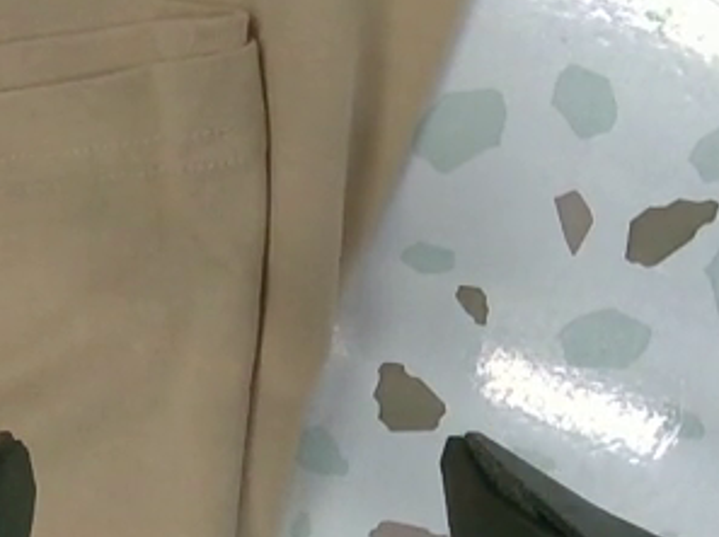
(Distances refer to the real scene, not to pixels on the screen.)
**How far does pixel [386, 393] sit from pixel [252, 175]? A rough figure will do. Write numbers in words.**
six centimetres

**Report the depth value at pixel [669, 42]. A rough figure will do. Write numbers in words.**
twenty-one centimetres

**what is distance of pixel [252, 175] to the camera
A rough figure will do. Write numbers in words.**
twenty-one centimetres

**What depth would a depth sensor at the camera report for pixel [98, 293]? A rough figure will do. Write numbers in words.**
twenty-two centimetres

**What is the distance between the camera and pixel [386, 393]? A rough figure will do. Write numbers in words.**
twenty-three centimetres

